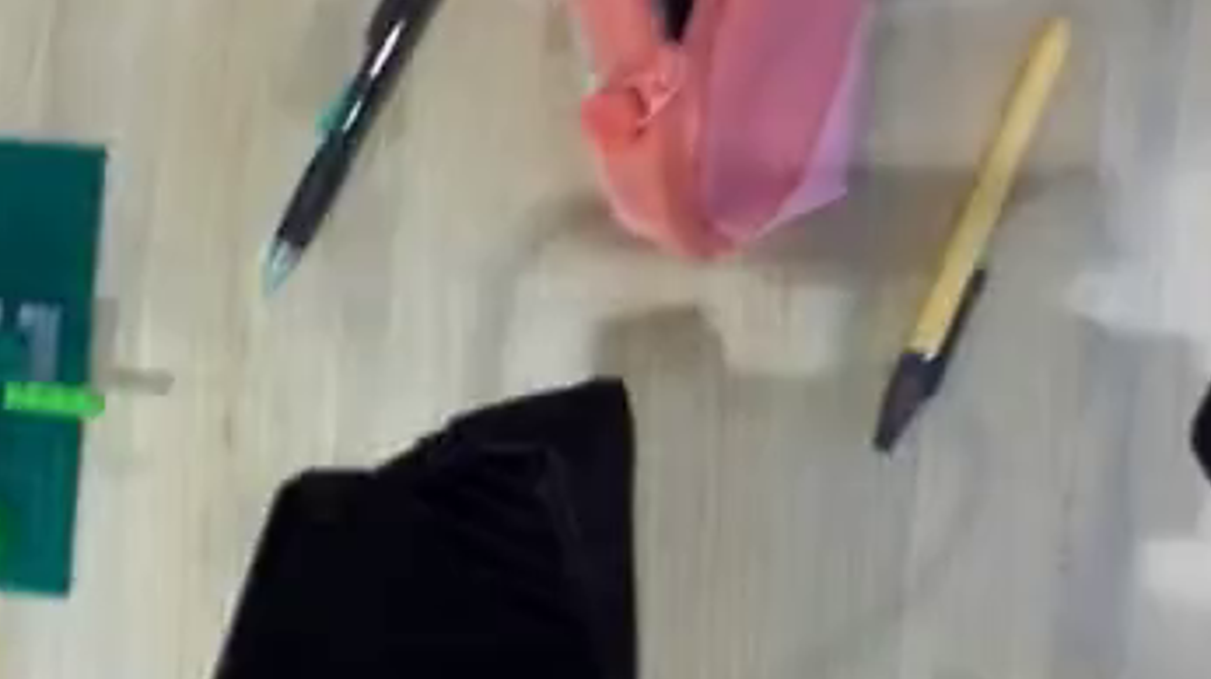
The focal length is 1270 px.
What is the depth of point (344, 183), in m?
0.443
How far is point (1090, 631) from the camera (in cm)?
40.4
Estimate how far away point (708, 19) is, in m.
0.331
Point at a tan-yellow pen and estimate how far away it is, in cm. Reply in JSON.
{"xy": [922, 365], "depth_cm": 40.4}
